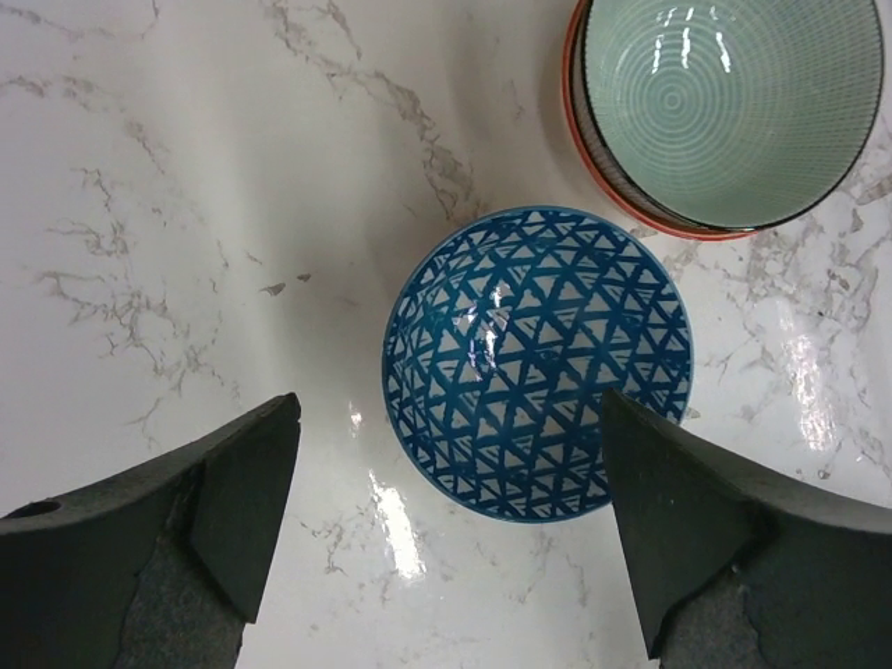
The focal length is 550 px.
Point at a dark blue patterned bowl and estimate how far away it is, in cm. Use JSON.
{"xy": [540, 310], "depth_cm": 24.6}
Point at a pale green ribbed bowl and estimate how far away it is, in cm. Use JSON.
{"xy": [735, 105], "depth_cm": 22.6}
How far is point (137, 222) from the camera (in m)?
0.237
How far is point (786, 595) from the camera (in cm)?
6.5
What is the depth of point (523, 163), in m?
0.252
